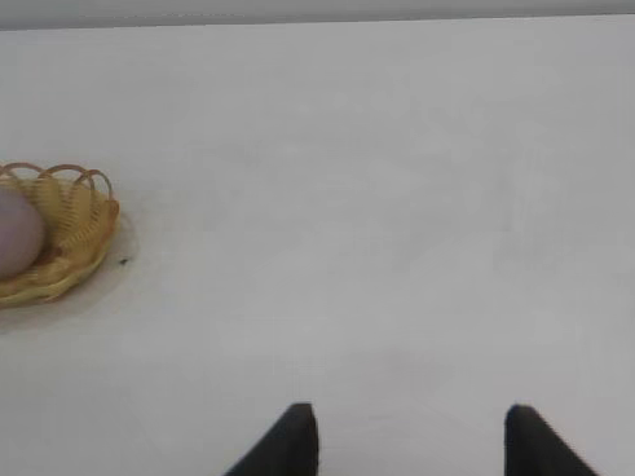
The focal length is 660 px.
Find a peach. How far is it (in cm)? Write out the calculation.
Pixel: (16, 233)
Endpoints: (20, 194), (20, 272)
Size in the image = 272 - 194 = 78 px
Actual size ≈ 5.1 cm
Distance = focal length * actual size / size in the image = 660 * 5.1 / 78 = 43.2 cm
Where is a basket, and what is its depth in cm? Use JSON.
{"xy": [78, 236], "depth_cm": 45.1}
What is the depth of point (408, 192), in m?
0.50
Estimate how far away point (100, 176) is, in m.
0.51
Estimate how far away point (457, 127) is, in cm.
55.0
